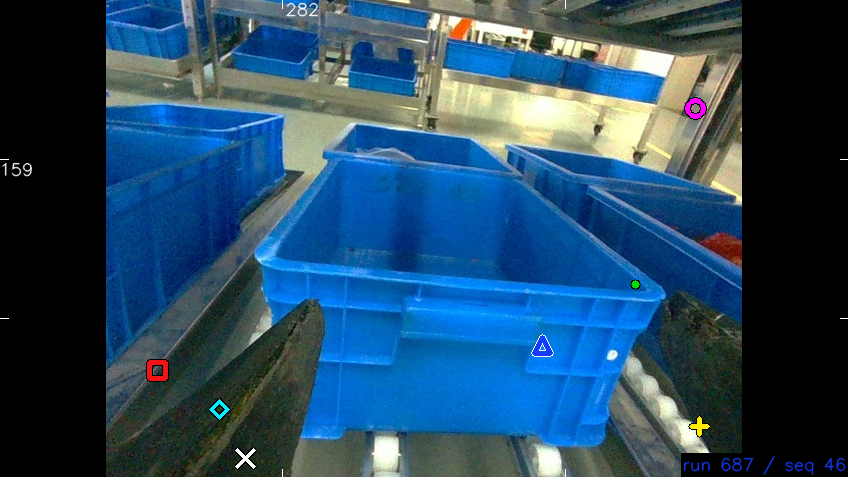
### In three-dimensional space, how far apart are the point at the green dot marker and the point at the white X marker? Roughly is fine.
approx 35 centimetres

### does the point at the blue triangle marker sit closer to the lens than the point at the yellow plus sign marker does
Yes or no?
no

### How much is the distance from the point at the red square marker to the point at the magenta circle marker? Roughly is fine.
roughly 125 centimetres

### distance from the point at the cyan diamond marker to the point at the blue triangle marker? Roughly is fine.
That's roughly 29 centimetres.

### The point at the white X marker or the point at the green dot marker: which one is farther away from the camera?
The point at the green dot marker is further.

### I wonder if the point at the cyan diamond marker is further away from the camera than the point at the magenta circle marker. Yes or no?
no

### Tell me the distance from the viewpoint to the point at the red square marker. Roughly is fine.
I'd estimate 38 centimetres.

